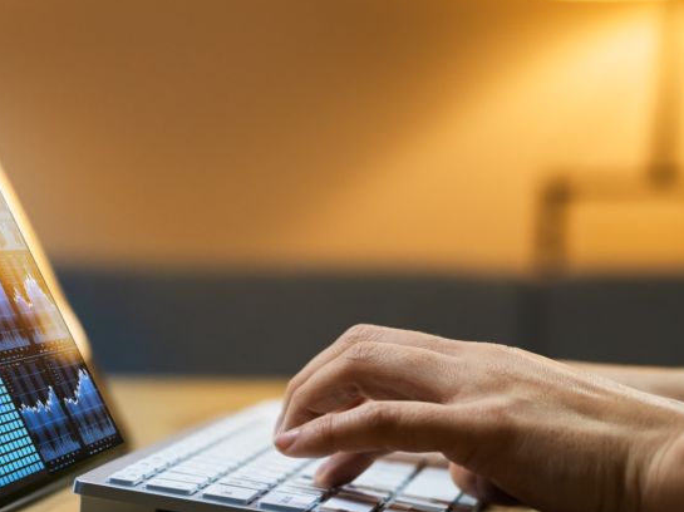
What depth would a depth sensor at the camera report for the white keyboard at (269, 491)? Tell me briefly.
Close to 60.2 cm.
